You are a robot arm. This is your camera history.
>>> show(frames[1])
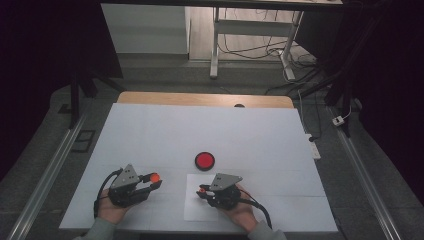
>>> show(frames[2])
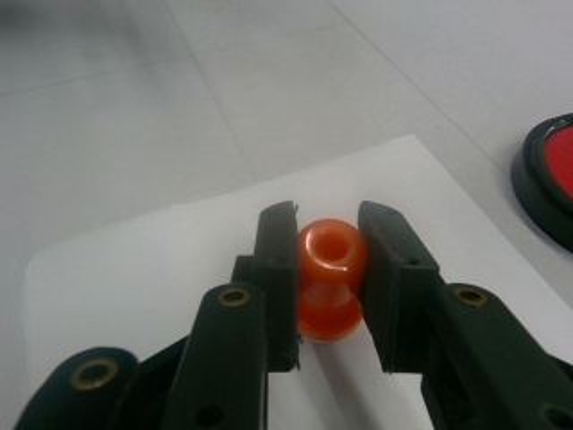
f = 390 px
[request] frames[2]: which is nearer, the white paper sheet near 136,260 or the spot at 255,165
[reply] white paper sheet near 136,260
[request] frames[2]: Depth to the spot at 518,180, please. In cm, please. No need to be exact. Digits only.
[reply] 14
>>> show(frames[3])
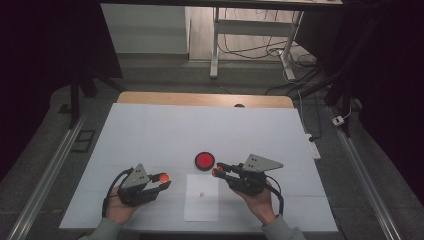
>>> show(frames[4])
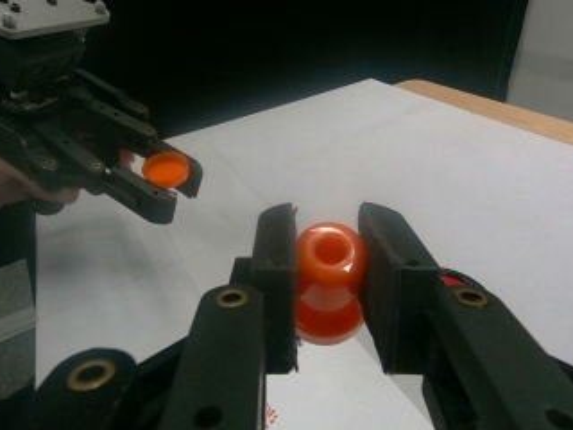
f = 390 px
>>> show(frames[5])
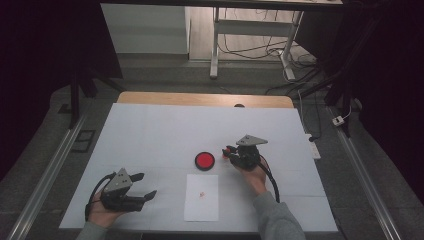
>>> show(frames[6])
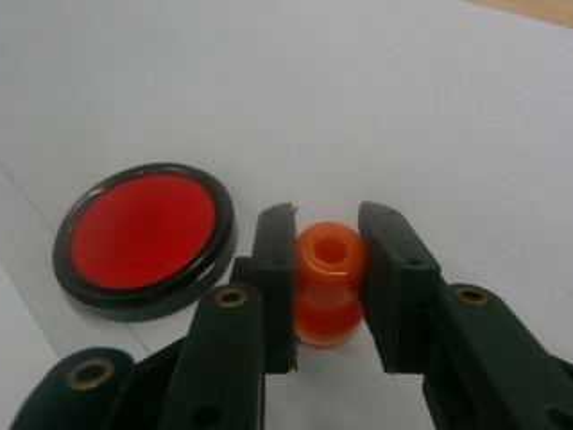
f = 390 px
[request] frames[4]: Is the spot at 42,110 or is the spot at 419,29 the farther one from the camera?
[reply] spot at 419,29
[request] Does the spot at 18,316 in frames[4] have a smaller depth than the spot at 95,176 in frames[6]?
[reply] no
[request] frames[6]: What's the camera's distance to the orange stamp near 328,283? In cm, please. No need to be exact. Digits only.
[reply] 9
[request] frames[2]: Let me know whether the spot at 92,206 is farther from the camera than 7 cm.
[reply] yes
